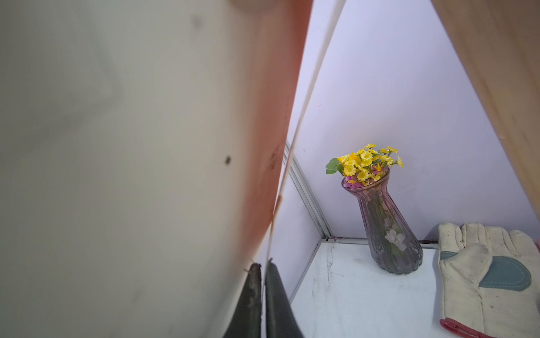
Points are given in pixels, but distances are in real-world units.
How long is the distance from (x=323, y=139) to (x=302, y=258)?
0.35 m

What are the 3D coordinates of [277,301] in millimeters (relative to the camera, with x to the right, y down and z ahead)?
(4, 46, 69)

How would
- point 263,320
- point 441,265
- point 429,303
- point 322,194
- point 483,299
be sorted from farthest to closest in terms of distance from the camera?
point 322,194 > point 441,265 > point 429,303 > point 483,299 > point 263,320

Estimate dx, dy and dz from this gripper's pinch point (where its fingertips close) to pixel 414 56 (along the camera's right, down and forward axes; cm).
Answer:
(28.1, -24.5, 26.1)

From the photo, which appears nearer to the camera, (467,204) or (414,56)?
(414,56)

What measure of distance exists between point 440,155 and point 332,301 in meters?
0.39

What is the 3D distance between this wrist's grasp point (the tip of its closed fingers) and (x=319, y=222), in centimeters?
60.8

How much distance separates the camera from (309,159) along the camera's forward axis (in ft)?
1.94

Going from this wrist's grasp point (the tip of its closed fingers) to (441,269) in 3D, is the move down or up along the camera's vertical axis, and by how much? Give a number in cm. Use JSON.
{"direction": "down", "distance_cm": 13.8}

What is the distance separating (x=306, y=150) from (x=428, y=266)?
37.3 centimetres

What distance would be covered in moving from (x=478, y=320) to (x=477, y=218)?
218mm

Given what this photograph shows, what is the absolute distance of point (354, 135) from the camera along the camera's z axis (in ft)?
1.58

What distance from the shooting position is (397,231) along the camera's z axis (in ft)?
1.31

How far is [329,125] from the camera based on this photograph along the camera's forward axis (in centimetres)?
50.9

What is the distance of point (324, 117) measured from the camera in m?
0.51

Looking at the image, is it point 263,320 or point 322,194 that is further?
point 322,194

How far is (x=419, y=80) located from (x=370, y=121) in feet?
0.37

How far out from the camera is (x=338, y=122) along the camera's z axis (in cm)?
49.2

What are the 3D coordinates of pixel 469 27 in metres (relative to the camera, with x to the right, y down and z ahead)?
(0.097, -0.062, 0.090)

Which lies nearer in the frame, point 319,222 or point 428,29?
point 428,29

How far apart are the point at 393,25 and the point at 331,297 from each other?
553 millimetres

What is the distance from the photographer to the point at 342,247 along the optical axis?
0.56 m

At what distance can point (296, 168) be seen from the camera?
62.0 centimetres

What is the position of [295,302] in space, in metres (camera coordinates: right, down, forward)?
(0.077, 0.328, 0.489)

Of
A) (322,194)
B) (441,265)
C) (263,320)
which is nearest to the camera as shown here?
(263,320)

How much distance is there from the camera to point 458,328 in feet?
0.95

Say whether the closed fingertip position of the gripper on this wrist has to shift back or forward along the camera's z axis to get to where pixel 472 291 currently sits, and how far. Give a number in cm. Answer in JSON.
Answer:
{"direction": "forward", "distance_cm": 22.1}
